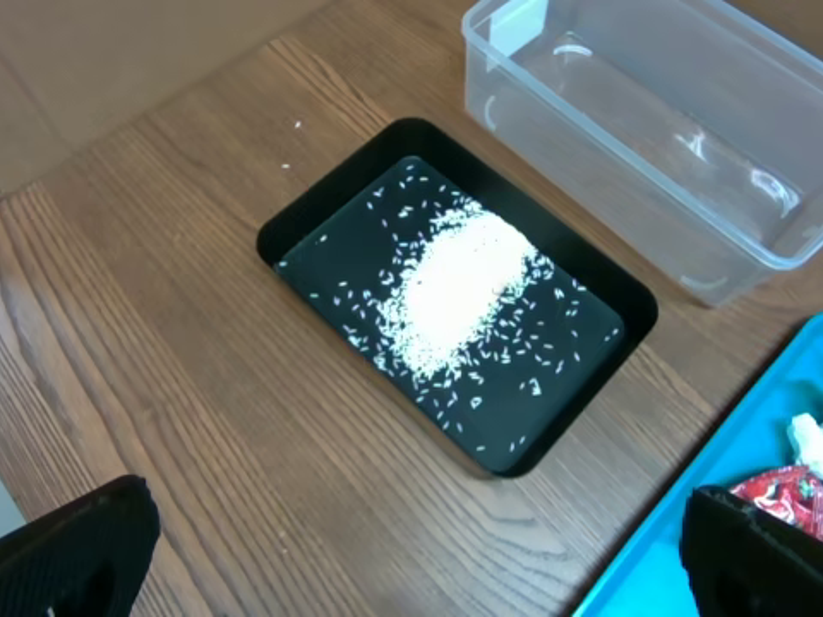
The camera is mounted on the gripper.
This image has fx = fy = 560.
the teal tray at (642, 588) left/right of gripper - right
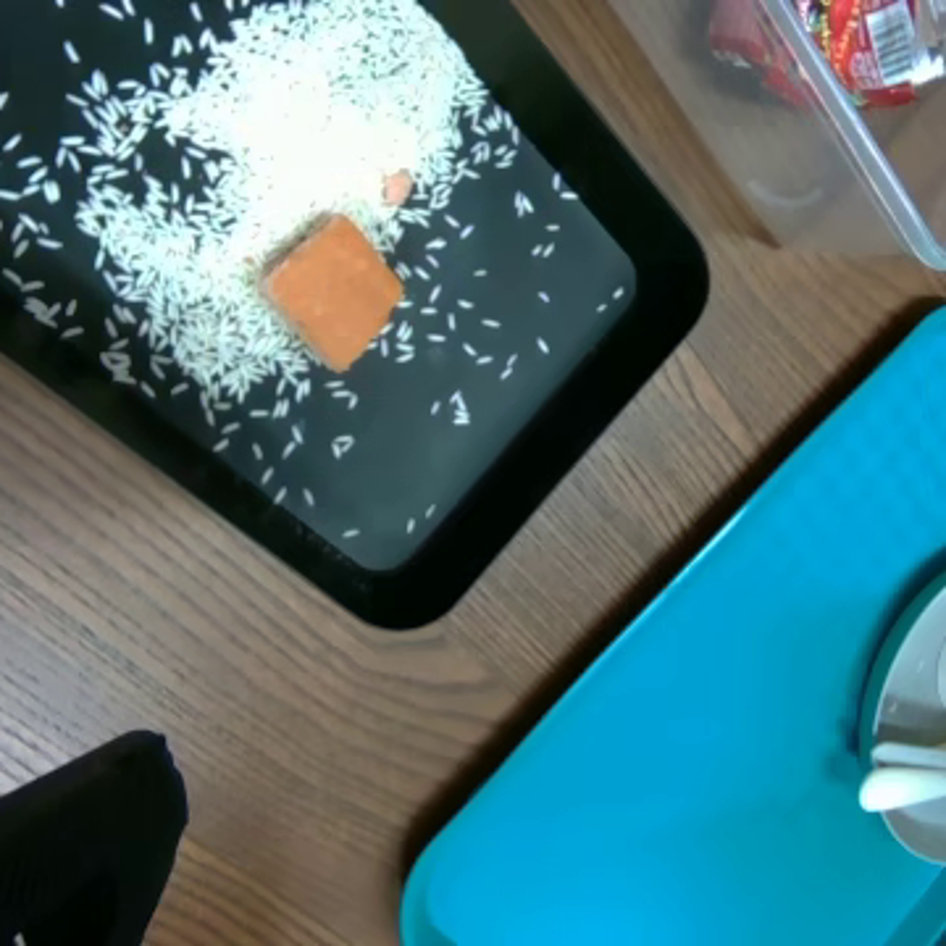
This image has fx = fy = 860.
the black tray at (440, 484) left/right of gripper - left
